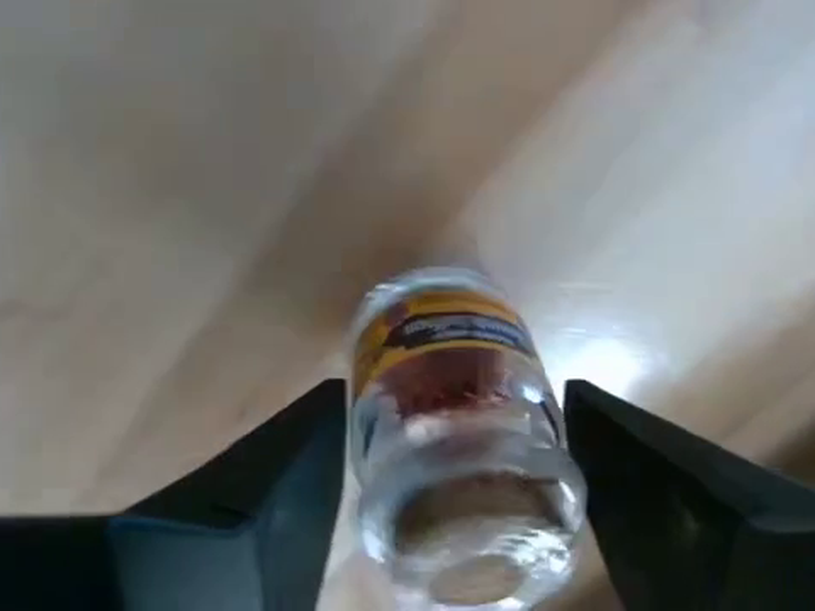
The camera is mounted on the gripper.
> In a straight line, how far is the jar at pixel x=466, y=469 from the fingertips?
2.8 cm
